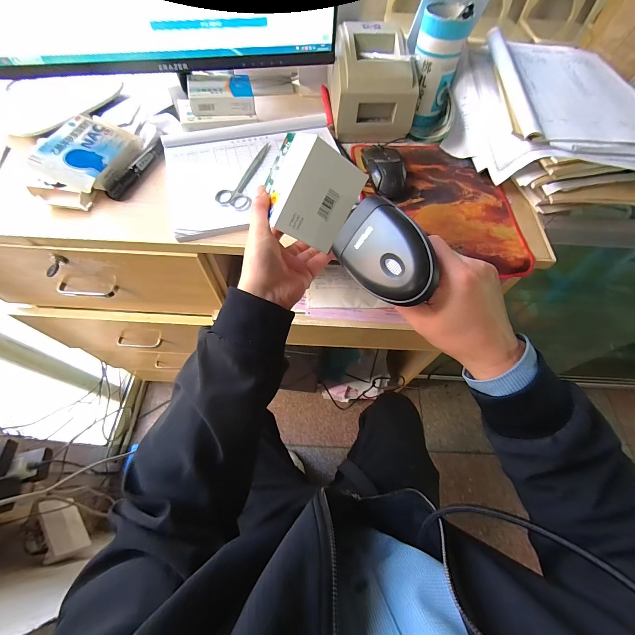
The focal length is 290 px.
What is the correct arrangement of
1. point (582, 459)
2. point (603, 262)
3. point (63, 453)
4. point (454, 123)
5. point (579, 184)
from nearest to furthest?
point (582, 459), point (579, 184), point (454, 123), point (63, 453), point (603, 262)

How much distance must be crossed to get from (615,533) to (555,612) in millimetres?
95

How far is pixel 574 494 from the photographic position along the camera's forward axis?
0.840 ft

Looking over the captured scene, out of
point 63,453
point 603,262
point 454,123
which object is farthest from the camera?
point 603,262

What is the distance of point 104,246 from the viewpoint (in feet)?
1.444

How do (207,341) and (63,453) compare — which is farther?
(63,453)

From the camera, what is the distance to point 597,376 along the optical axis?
1194 millimetres

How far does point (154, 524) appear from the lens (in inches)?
9.18

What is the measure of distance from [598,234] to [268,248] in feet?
2.698

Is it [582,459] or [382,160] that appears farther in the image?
[382,160]

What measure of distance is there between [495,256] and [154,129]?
0.578 m

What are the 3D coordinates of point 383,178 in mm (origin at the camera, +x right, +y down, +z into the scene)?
(101, -213, 448)

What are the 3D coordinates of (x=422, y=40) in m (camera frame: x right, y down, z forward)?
(0.169, -0.449, 0.475)

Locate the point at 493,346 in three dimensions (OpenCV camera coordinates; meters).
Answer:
(0.150, 0.025, 0.252)

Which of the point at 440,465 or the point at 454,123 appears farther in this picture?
the point at 440,465

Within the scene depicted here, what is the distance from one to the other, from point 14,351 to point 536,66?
115.9 centimetres

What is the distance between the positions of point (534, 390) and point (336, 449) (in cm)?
87.3

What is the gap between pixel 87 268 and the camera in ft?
1.521

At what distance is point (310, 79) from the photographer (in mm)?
622

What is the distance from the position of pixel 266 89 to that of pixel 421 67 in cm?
30.2

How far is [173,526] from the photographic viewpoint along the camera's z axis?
0.231 meters

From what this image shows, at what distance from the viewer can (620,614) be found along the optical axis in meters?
0.209

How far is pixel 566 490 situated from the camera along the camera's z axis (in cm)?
26.0
